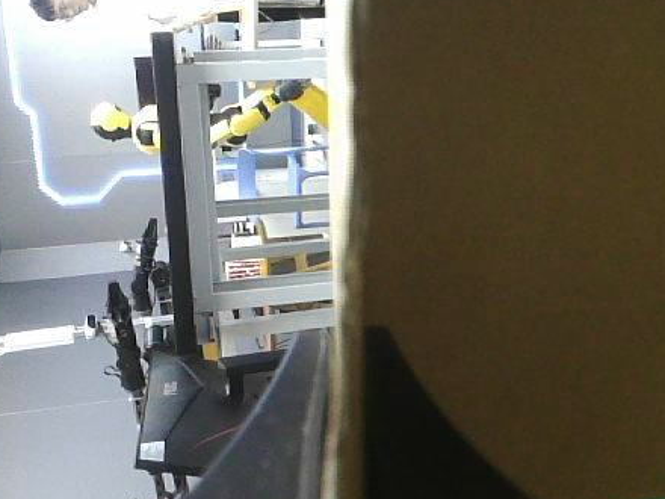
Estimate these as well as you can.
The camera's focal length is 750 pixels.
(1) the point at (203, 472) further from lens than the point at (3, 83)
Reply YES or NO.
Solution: NO
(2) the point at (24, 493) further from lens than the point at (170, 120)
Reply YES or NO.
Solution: YES
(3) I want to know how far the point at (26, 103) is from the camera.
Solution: 16 feet
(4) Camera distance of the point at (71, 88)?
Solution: 16 feet
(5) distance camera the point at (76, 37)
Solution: 16 feet
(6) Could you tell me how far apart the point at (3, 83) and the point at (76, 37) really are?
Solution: 2 feet
